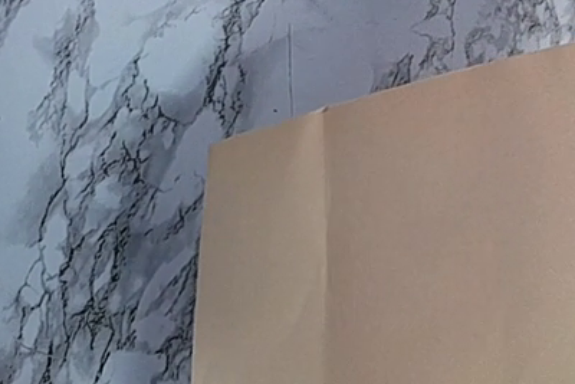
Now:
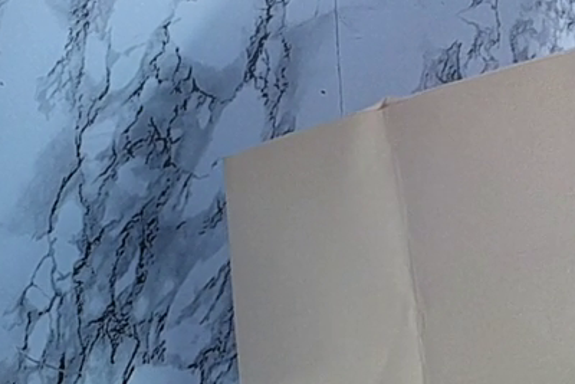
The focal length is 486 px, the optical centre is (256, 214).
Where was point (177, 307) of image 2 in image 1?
[145, 301]
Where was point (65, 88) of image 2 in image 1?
[51, 119]
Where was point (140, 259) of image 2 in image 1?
[114, 261]
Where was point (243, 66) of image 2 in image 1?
[203, 92]
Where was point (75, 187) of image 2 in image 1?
[60, 203]
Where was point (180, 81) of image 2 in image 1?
[148, 108]
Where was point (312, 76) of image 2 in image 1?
[265, 97]
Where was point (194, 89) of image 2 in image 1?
[160, 115]
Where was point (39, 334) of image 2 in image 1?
[32, 325]
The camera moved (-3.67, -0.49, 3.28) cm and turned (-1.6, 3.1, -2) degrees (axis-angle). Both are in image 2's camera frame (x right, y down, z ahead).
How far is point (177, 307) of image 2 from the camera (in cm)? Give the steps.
In image 1: (145, 301)
Lens distortion: small
With the camera's turn undone = (145, 301) rotated by (1.6, -3.1, 2) degrees = (115, 284)
Shift in x = 115 − 177 = -62 px
Pixels from centre = 115 − 256 = -141 px
Depth = (focal length × move right − pixels from centre × move ahead) / shift = (486 × (-3.67) − (-141) × 3.28) / (-62) = (-1783.62 − (-462.48)) / (-62) = -1321.14 / (-62) = 21.3 cm
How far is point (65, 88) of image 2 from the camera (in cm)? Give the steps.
In image 1: (51, 119)
Lens distortion: too large to triangulate
Depth by eye ≈ 21.8 cm
